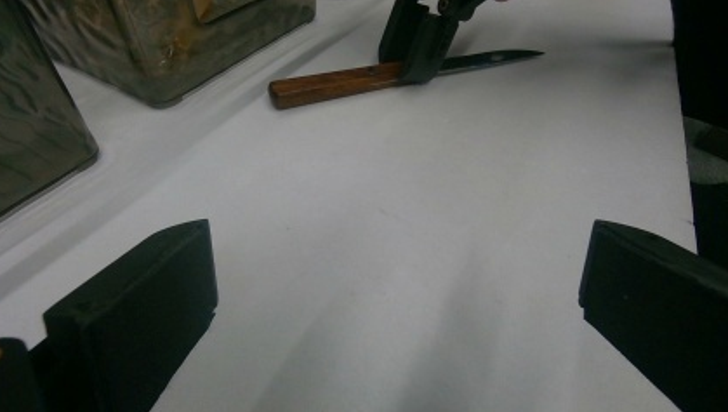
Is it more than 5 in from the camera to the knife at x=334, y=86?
yes

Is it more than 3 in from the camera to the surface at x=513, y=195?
yes

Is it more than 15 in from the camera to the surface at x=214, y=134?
no

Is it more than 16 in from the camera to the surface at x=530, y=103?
no

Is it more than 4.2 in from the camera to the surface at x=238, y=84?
yes

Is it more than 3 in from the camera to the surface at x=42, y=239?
yes

